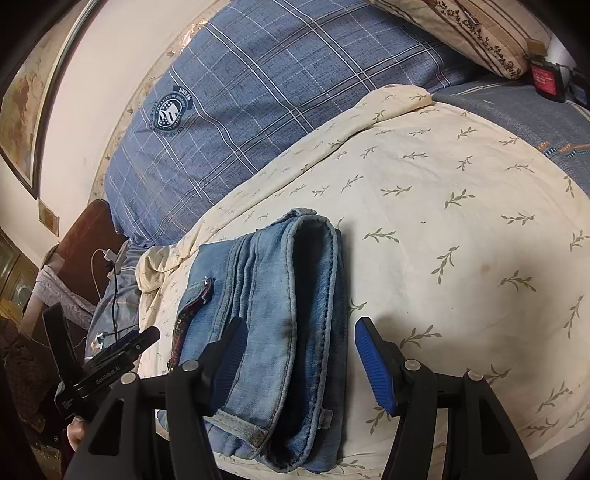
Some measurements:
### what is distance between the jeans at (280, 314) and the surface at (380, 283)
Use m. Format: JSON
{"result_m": 0.070}

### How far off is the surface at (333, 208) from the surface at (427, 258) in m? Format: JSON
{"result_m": 0.112}

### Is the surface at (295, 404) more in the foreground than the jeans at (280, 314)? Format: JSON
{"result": true}

